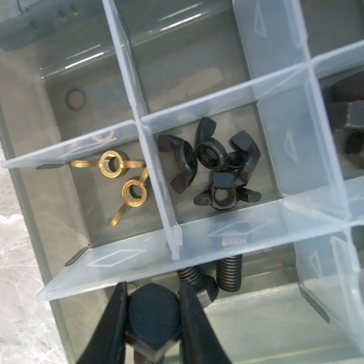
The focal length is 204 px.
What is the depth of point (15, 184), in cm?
11.0
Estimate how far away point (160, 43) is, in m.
0.14
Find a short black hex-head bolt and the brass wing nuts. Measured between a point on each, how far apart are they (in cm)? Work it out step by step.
Short black hex-head bolt: at (153, 314), depth ≈ 7.7 cm
Brass wing nuts: at (104, 171), depth ≈ 14.1 cm
Difference across the image ≈ 6.3 cm
Depth difference = 14.1 − 7.7 = 6.4 cm
Straight-line distance = √(difference across the image² + depth difference²) = √(6.3² + 6.4²) = 9.0 cm
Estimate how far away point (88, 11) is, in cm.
11.2
